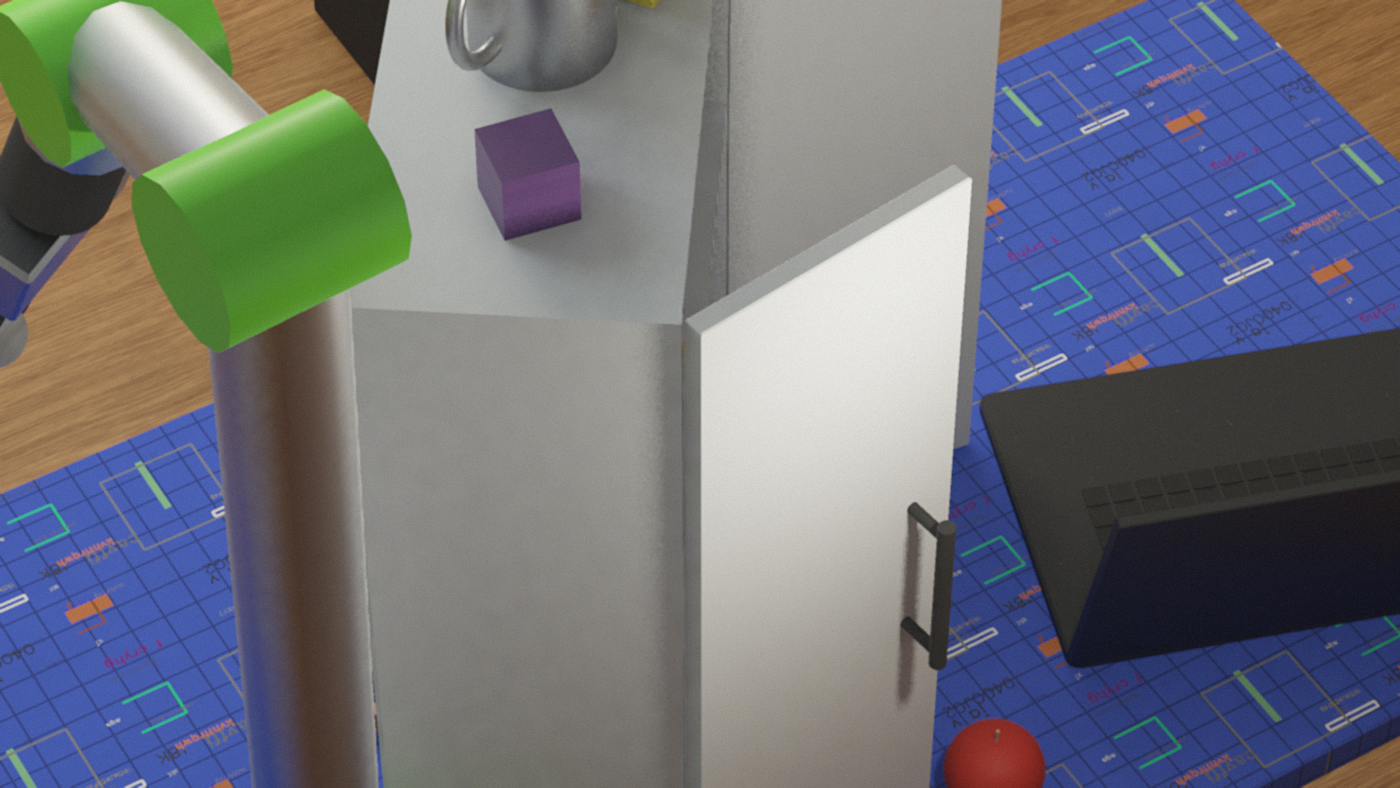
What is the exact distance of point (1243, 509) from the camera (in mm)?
2526

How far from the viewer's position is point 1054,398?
9.391 feet

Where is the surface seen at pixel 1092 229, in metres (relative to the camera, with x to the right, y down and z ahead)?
(0.286, -0.120, 2.989)

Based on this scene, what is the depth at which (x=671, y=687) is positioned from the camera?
2.329 meters

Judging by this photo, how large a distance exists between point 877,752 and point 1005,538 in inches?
12.91

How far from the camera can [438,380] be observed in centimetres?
214.8

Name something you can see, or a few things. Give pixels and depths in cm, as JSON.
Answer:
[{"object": "block", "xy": [528, 174], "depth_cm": 211.6}]

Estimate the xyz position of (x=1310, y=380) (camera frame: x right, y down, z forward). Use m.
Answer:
(0.428, -0.009, 2.874)

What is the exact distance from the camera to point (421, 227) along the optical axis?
84.66 inches

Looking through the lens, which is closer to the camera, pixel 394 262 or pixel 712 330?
pixel 394 262

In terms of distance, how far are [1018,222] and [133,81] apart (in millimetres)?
1102

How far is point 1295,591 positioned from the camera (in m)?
2.671

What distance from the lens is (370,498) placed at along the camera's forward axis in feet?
7.296

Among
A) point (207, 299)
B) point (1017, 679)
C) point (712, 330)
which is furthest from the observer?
point (1017, 679)

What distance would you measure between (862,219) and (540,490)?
23.0 cm

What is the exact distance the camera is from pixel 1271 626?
2.721 metres

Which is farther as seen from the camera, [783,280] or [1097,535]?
[1097,535]

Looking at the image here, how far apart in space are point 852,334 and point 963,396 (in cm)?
62.1
